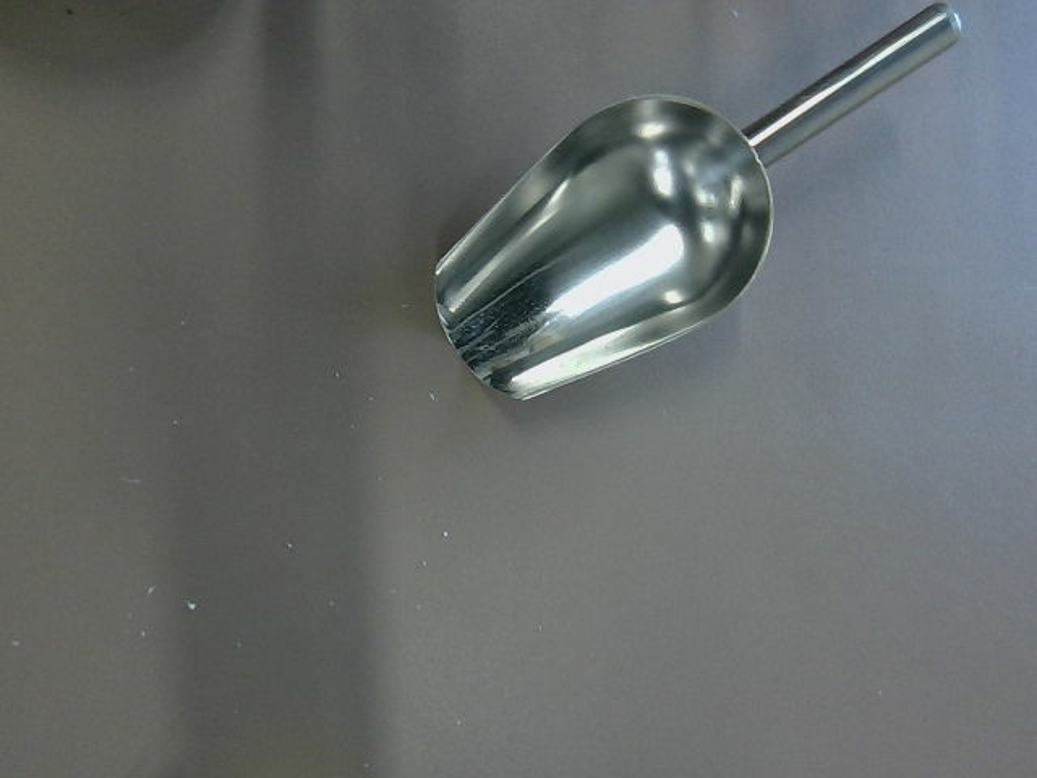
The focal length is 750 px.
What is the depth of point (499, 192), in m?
0.34
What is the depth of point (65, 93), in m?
0.33
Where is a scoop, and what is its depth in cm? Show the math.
Pixel: (608, 242)
Edge pixels: (646, 96), (761, 260)
Size in the image = √((761 - 646)² + (260 - 96)²) = 200 px
Physical size ≈ 8.1 cm
Distance = focal length · physical size / size in the image = 750 · 8.1 / 200 = 30.4 cm
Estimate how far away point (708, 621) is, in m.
0.35
